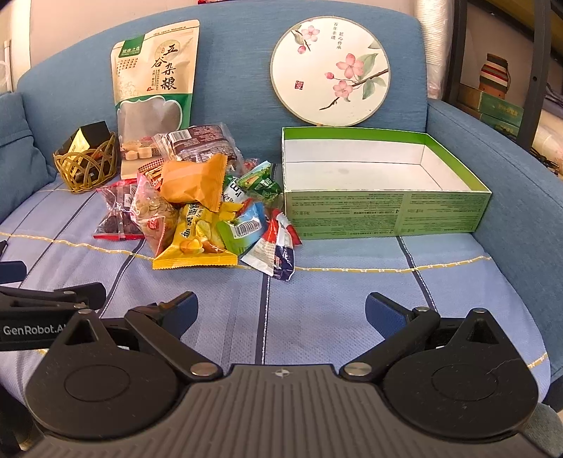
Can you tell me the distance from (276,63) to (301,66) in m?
0.04

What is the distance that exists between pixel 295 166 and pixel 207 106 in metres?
0.20

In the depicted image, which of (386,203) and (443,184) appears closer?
(386,203)

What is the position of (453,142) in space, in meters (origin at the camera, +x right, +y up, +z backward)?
(0.284, 0.147, -0.358)

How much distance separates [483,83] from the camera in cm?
40.9

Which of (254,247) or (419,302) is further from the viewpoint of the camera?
(254,247)

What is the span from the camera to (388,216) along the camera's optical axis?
28.9 cm

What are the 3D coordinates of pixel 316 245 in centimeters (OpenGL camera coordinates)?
(3.8, -1.8, -30.1)

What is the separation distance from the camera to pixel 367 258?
283 millimetres

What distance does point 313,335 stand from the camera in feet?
0.68

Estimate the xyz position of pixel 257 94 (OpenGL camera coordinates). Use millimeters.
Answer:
(-48, 240, -421)

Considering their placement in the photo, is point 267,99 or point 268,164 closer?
point 268,164

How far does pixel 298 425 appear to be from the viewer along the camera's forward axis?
0.04 metres

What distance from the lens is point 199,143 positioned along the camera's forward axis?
33.1cm

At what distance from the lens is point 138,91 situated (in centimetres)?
35.8

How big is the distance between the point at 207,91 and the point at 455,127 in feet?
1.45

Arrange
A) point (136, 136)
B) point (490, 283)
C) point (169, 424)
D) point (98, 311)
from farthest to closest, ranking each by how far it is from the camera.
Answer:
point (136, 136)
point (490, 283)
point (98, 311)
point (169, 424)

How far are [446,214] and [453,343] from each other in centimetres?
28.0

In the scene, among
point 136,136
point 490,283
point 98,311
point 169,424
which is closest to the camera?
point 169,424

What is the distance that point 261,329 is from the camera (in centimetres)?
21.1

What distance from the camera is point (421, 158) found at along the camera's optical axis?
453 millimetres

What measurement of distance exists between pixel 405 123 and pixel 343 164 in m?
0.15

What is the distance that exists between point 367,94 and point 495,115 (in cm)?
31.9
